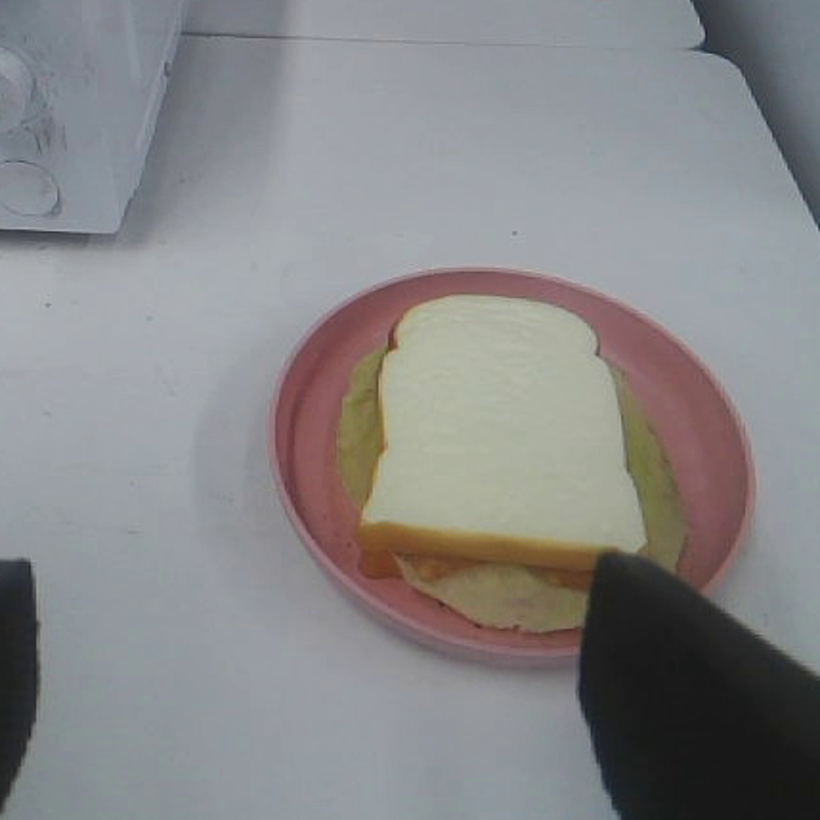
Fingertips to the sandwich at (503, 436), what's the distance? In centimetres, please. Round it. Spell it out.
twenty-eight centimetres

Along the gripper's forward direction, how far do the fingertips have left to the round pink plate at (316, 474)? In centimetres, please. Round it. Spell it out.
twenty-eight centimetres

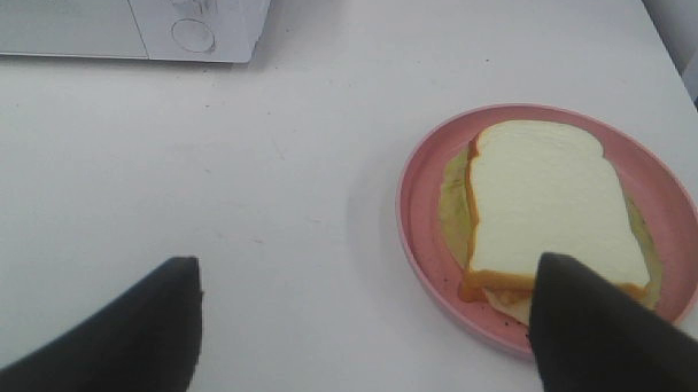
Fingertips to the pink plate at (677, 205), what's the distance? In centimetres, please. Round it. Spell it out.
thirty-six centimetres

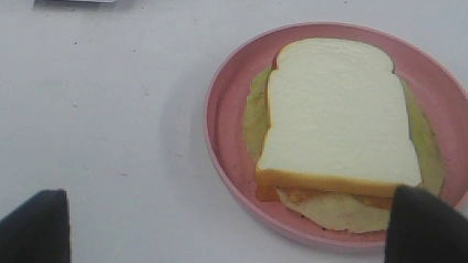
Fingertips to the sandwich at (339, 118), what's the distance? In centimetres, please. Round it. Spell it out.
twenty-eight centimetres

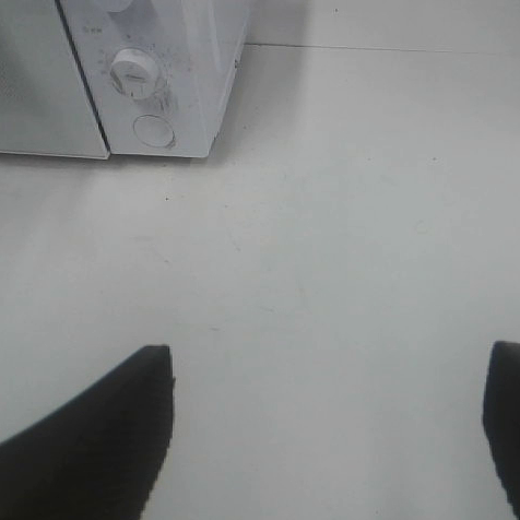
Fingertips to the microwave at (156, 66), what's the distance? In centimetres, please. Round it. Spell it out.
forty centimetres

